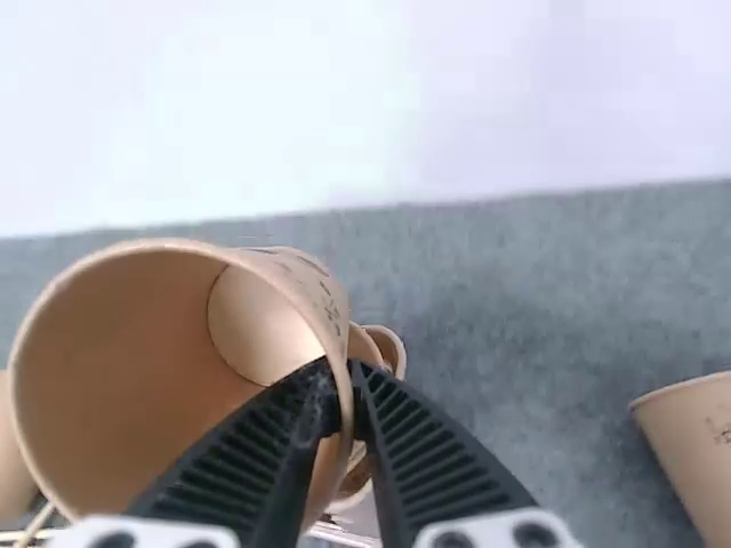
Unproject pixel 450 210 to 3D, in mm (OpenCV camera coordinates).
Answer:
(68, -59, 476)

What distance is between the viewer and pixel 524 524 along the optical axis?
7.7cm

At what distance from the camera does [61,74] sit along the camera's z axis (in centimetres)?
41.5

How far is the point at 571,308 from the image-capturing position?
1.311 feet

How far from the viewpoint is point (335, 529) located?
321 mm

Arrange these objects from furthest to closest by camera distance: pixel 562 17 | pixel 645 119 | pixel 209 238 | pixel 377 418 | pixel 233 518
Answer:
pixel 209 238, pixel 645 119, pixel 562 17, pixel 377 418, pixel 233 518

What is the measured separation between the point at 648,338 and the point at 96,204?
20.84 inches

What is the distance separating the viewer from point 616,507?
31.2cm

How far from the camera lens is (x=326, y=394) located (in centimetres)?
11.6

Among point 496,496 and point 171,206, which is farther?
point 171,206

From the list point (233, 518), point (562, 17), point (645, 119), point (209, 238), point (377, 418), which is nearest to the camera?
point (233, 518)

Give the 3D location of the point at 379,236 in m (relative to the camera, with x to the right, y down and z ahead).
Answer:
(0.003, -0.034, 0.469)

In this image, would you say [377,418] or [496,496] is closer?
[496,496]

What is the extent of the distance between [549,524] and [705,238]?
0.427 m

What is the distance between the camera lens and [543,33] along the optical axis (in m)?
0.364

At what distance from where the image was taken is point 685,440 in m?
0.281

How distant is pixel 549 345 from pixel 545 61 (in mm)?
211

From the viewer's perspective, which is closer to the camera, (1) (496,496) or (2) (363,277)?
(1) (496,496)

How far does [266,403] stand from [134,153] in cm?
44.5

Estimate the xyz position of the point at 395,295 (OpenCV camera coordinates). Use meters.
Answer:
(0.016, 0.017, 0.429)

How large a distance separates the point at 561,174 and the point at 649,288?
0.132m

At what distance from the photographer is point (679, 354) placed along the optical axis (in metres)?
0.366

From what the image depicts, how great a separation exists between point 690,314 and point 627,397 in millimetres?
88
